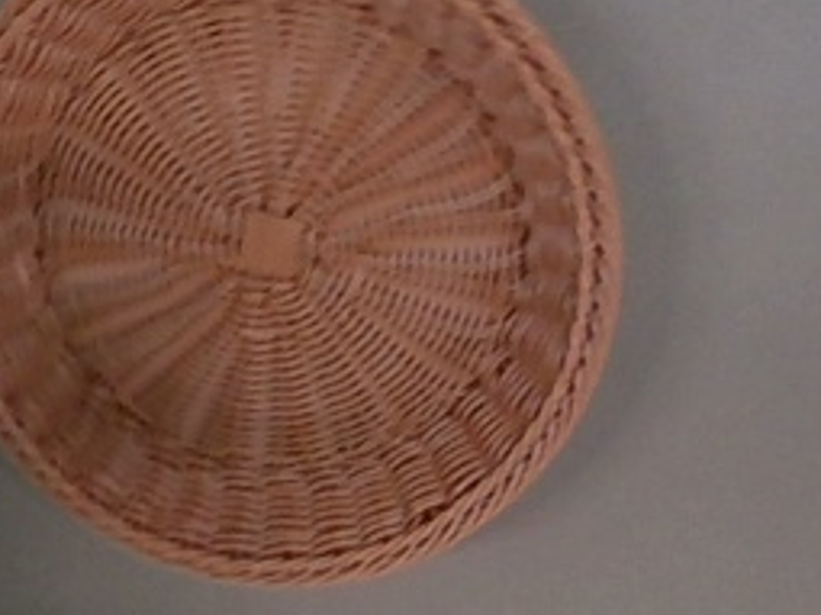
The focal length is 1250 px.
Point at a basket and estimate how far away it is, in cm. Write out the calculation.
Location: (272, 217)
Opposite edges: (36, 477), (512, 1)
Span in the image = sqrt((512 - 36)^2 + (477 - 1)^2) = 673 px
Physical span ≈ 28.7 cm
Depth = focal length * physical span / span in the image = 1250 * 28.7 / 673 = 53.3 cm
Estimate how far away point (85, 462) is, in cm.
56.7
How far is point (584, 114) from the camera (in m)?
0.479
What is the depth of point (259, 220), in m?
0.551
